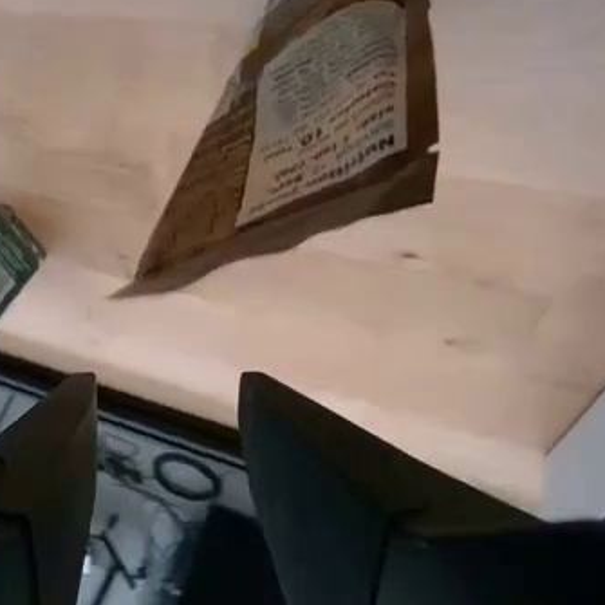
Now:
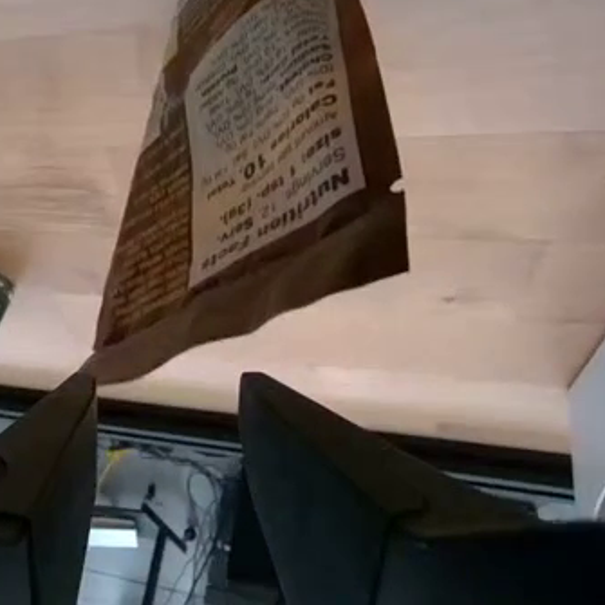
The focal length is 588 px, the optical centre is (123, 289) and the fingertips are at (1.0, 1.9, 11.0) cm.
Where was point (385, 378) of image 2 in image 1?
[377, 412]
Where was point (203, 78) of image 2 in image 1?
[278, 67]
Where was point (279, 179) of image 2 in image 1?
[332, 145]
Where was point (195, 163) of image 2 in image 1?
[258, 134]
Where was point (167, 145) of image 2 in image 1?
[233, 120]
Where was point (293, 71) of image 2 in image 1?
[361, 63]
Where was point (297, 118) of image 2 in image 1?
[358, 98]
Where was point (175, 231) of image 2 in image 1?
[229, 185]
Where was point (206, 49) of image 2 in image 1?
[286, 44]
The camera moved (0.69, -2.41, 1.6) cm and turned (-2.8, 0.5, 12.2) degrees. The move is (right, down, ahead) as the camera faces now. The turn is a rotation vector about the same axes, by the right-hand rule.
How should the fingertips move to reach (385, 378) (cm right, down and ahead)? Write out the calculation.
Match in image 1: (377, 412)
Lens distortion: small
Without the rotation = (377, 412) rotated by (2.8, -0.5, -12.2) degrees = (386, 327)
Disparity in y = 327 - 378 = -51 px
Pixels from centre = 327 - 289 = 38 px
Depth = (focal length * move down - pixels from centre * move ahead) / disparity = (588 * (-2.41) - 38 * 1.6) / (-51) = (-1417.08 - 60.8) / (-51) = -1477.88 / (-51) = 29.0 cm
Right of the camera = (x - centre x) * depth / focal length = (385 - 123) * 29.0 / 588 = 12.9 cm
Down from the camera = (y - centre y) * depth / focal length = (378 - 289) * 29.0 / 588 = 4.4 cm
Offset = (right, down, depth) - fingertips = (12.9, 4.4, 29.0) - (1.0, 1.9, 11.0) = (11.9, 2.5, 18.0) cm
Would closing now pinch that exact spot? no
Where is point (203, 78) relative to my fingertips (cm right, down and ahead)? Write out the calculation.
Match in image 1: (278, 67)
Lens distortion: small
Without the rotation = (278, 67) rotated by (2.8, -0.5, -12.2) degrees = (221, 6)
Disparity in y = 6 - 78 = -72 px
Pixels from centre = 6 - 289 = -283 px
Depth = (focal length * move down - pixels from centre * move ahead) / disparity = (588 * (-2.41) - (-283) * 1.6) / (-72) = (-1417.08 - (-452.8)) / (-72) = -964.28 / (-72) = 13.4 cm
Right of the camera = (x - centre x) * depth / focal length = (203 - 123) * 13.4 / 588 = 1.8 cm
Down from the camera = (y - centre y) * depth / focal length = (78 - 289) * 13.4 / 588 = -4.8 cm
Offset = (right, down, depth) - fingertips = (1.8, -4.8, 13.4) - (1.0, 1.9, 11.0) = (0.8, -6.7, 2.4) cm
Would closing now pinch that exact spot? no
